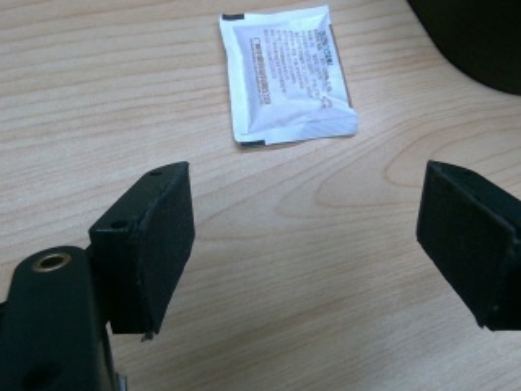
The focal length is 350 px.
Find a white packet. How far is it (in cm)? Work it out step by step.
Pixel: (288, 93)
Endpoints: (230, 81), (341, 68)
Size in the image = √((341 - 230)² + (81 - 68)²) = 112 px
True size ≈ 4.6 cm
Distance from the camera = focal length × true size / size in the image = 350 × 4.6 / 112 = 14.4 cm
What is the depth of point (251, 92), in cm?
14.3
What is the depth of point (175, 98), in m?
0.142
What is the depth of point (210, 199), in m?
0.127
